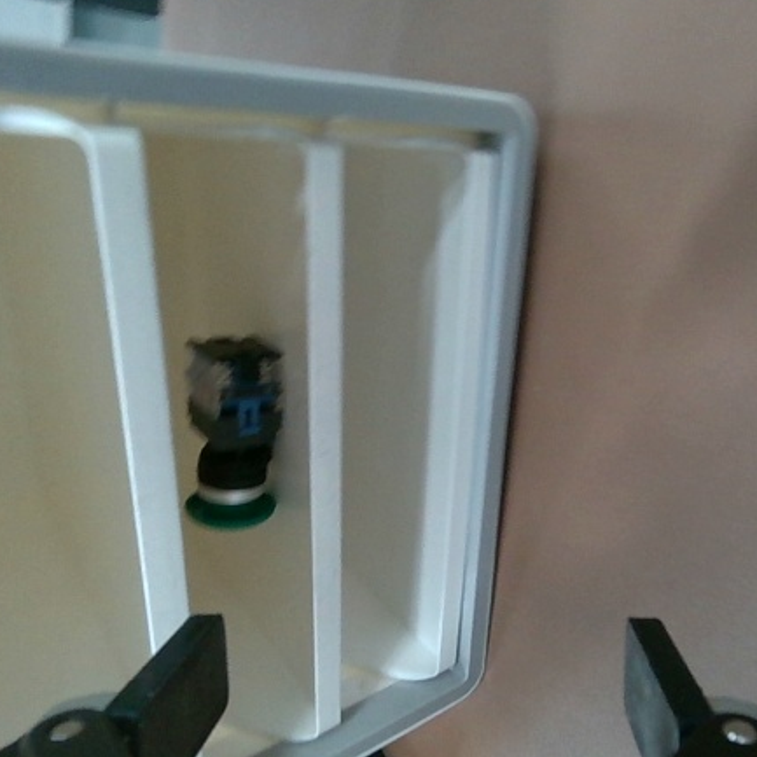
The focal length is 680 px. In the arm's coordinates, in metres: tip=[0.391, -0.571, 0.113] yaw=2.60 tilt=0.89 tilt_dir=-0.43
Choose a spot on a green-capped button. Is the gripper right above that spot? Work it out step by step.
Green-capped button: pixel (233, 448)
Going straight down, the gripper lands at: (702, 533)
Offset right in the picture ≈ -0.149 m
Offset up in the picture ≈ 0.023 m
Picture right, in the arm's axes = (cos(yaw), sin(yaw)) = (cos(2.60), sin(2.60)) = (-0.857, 0.516)
Picture up, in the arm's axes = (-sin(yaw), cos(yaw)) = (-0.516, -0.857)
Move = offset right × picture right + offset up × picture up = -0.149 × (-0.857, 0.516) + 0.023 × (-0.516, -0.857) = (0.116, -0.097) m
Goal = tip + move = (0.391, -0.571) + (0.116, -0.097) = (0.507, -0.668) m
Distance to move = √(0.116² + (-0.097)²) = 0.151 m
Lined up (within 0.02 m)? 0.151 ≥ 0.02, so no
